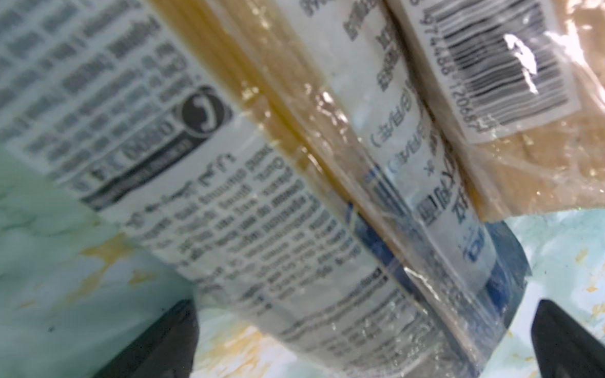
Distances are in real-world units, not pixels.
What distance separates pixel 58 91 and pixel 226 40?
0.02 metres

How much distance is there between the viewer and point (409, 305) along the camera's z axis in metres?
0.09

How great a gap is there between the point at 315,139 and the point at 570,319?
0.07m

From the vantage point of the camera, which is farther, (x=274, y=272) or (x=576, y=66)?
(x=274, y=272)

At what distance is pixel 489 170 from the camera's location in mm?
79

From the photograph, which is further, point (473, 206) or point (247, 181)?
point (473, 206)

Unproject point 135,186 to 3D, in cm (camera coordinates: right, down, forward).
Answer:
(-2.7, -0.1, 6.3)

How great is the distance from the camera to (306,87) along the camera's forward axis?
0.06 metres

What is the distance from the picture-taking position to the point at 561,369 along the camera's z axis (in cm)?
8.0

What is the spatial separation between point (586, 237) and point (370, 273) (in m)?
0.16

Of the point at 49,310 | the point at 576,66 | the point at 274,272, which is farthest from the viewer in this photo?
the point at 49,310

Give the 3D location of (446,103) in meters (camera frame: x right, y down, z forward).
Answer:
(0.032, -0.017, 0.070)

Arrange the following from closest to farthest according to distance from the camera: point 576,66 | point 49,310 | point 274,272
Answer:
1. point 576,66
2. point 274,272
3. point 49,310

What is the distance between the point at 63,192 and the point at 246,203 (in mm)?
49

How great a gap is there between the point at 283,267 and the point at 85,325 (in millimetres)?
58

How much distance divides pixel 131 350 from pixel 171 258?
0.02 m

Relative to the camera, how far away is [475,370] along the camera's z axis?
11.3cm

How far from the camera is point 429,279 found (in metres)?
0.09

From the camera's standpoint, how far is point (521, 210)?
0.09m

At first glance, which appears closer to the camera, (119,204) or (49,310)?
(119,204)

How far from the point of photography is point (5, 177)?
0.280 ft

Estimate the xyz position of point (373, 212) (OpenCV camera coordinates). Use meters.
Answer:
(0.016, 0.004, 0.075)

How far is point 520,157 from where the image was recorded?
73 mm
